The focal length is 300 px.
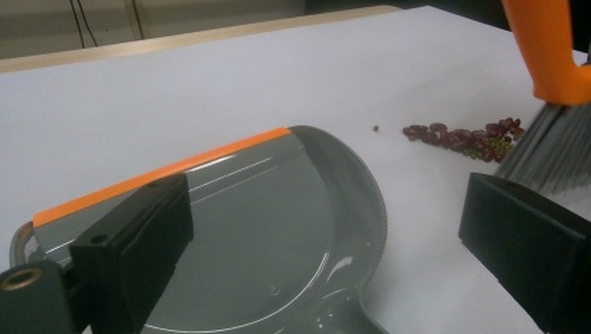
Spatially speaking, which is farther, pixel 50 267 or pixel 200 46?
pixel 200 46

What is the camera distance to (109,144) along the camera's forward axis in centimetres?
23.0

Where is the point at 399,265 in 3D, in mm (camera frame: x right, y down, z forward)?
(59, 56, 172)

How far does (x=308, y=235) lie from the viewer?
180 millimetres

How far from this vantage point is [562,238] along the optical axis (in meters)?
0.060

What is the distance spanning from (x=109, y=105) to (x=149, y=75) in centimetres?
6.1

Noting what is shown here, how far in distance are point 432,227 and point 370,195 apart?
0.052 meters

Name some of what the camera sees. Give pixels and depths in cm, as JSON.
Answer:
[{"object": "grey bristles", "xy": [551, 149], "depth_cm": 17.4}, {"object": "beans", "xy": [463, 137], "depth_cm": 26.8}]

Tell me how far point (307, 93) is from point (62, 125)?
0.708 feet

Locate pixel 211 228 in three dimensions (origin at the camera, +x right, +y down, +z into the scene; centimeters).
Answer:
(-5.0, 3.6, 17.7)

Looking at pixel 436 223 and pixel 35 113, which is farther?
pixel 35 113

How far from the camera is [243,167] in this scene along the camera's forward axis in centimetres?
21.6

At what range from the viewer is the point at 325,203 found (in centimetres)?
20.0

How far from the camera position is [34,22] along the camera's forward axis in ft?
3.408

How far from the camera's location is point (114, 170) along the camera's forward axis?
0.688ft

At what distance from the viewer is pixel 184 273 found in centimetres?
15.6

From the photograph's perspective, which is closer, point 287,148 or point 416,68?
point 287,148

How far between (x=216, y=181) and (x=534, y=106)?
34.7cm
